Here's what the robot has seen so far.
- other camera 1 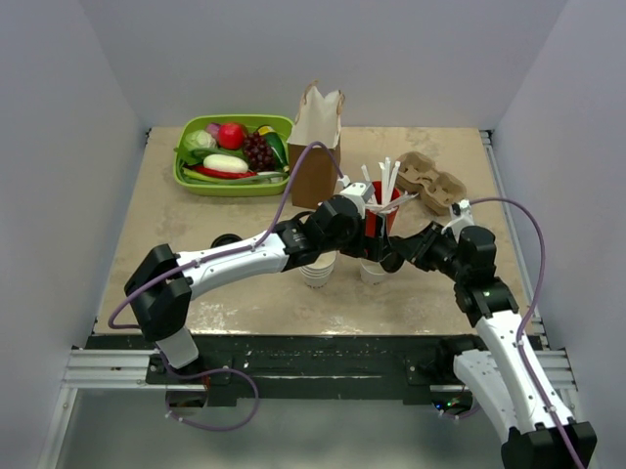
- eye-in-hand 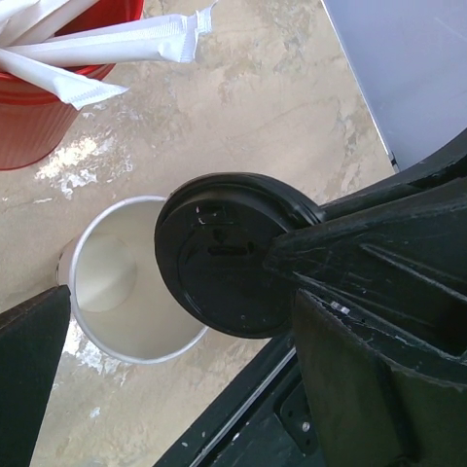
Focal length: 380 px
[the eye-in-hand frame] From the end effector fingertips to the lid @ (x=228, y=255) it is 0.031 m.
